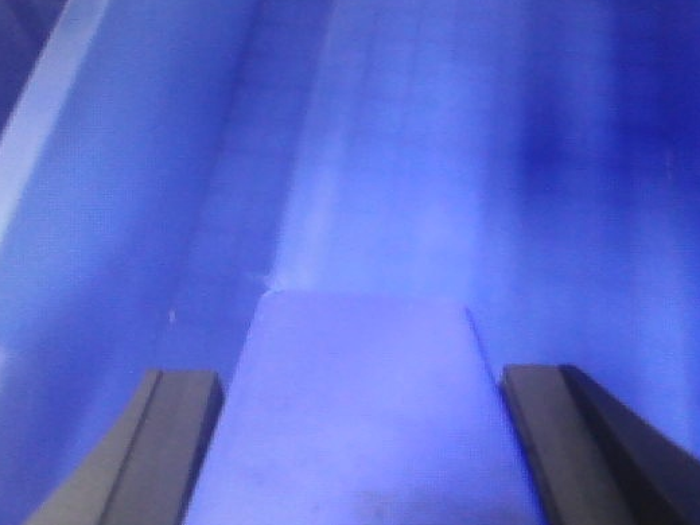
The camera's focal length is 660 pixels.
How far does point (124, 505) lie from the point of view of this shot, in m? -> Close to 0.079 m.
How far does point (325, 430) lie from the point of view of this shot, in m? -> Close to 0.088 m.
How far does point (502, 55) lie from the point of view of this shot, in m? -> Close to 0.481 m.
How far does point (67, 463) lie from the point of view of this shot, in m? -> Close to 0.309 m.
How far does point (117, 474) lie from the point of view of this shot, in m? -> Close to 0.084 m.
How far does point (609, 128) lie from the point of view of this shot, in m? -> Close to 0.454 m.
